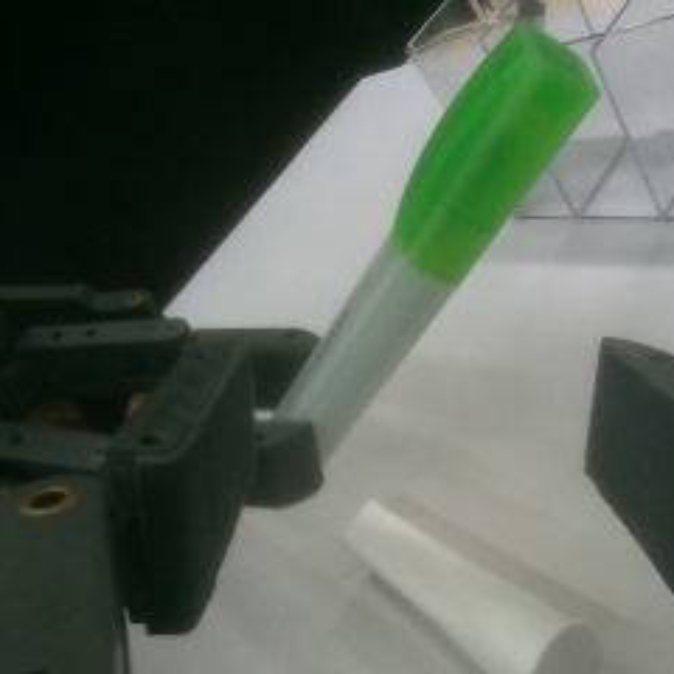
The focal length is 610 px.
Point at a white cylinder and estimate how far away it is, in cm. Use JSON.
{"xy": [509, 630], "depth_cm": 15.7}
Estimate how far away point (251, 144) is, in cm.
125.6
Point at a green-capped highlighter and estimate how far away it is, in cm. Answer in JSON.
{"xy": [526, 96], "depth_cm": 9.1}
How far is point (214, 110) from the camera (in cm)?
120.2
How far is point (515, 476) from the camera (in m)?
0.22
